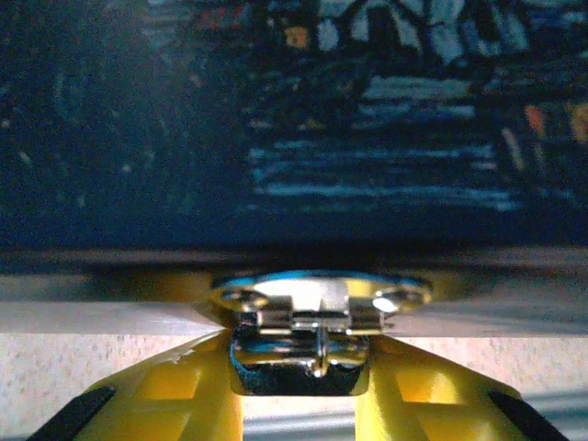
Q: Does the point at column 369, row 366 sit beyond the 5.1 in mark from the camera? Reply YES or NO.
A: NO
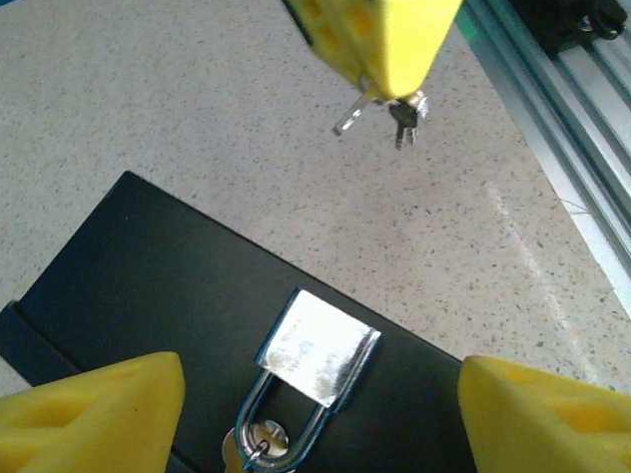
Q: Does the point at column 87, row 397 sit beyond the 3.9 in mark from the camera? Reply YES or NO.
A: NO
